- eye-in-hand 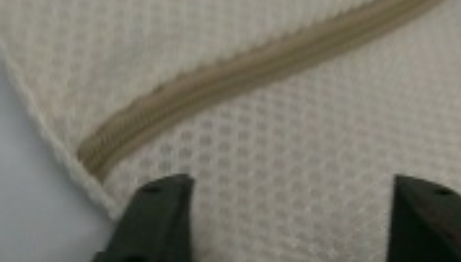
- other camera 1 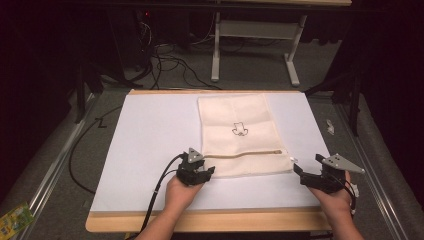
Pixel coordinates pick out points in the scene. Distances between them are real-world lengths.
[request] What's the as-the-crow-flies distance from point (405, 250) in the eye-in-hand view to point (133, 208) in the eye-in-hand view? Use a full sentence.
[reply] The estimated distance from point (133, 208) in the eye-in-hand view to point (405, 250) in the eye-in-hand view is 4.4 cm.
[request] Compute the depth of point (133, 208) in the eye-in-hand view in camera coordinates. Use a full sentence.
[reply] The estimated depth of point (133, 208) in the eye-in-hand view from the camera is 8.7 cm.
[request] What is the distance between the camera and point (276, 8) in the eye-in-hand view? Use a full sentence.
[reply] From the look of it, point (276, 8) in the eye-in-hand view is 15.6 cm from the camera.
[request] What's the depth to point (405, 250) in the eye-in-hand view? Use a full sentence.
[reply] From the look of it, point (405, 250) in the eye-in-hand view is 9.0 cm from the camera.
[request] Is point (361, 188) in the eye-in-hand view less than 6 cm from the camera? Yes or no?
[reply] no
